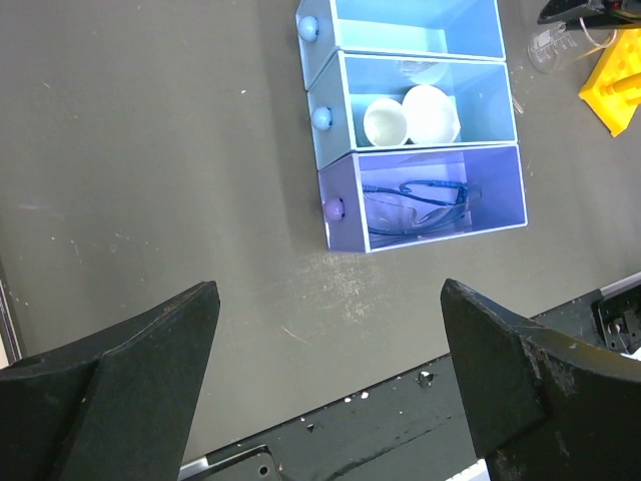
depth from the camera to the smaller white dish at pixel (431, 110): 37.4cm.
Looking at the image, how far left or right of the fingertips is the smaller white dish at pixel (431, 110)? Right by 9.8cm.
